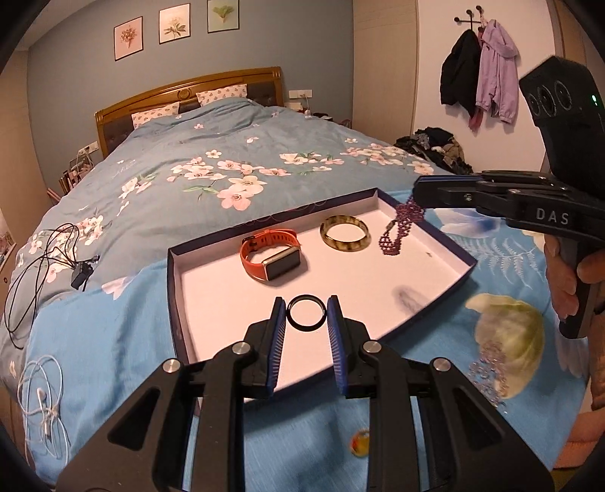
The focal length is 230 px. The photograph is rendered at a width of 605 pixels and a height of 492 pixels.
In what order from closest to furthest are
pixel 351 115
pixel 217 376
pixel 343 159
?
pixel 217 376, pixel 343 159, pixel 351 115

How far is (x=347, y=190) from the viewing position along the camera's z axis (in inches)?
21.22

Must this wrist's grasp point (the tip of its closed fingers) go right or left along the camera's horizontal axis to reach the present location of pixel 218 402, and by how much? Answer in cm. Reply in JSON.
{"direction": "left", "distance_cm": 2.4}

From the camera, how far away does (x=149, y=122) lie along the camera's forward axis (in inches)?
52.81

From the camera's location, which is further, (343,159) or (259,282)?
(343,159)

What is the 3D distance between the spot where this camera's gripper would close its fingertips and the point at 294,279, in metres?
0.107

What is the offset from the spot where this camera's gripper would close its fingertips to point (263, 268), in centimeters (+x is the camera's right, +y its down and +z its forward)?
(-4.0, -1.1, 9.1)

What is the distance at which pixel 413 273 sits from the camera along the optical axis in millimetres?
239

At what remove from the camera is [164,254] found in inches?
14.40

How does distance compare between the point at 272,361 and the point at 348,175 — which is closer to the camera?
the point at 272,361

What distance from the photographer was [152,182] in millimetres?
537

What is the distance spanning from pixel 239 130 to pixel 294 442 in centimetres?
139.3

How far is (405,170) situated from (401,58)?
164.9cm

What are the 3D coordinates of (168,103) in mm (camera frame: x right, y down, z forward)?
(-1171, -1202, 1461)

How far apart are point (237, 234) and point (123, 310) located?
0.536ft

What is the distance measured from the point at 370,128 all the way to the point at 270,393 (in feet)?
8.479

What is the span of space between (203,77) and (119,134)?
895 mm

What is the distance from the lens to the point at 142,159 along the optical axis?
754 millimetres

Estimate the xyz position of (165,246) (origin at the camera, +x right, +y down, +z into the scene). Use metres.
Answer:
(-0.259, 0.005, 0.375)

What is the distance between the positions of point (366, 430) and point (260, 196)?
460mm

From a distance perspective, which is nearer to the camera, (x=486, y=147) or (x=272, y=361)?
(x=272, y=361)

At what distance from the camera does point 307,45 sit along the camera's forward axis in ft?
5.531

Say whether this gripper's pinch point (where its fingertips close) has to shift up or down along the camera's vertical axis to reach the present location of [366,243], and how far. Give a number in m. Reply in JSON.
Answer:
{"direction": "up", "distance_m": 0.035}

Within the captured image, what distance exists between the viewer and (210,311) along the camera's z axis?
0.204 meters

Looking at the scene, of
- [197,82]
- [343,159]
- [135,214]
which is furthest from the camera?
[197,82]

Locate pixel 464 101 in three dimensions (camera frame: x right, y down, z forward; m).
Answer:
(1.034, -0.925, 1.026)

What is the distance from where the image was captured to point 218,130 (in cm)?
125.3
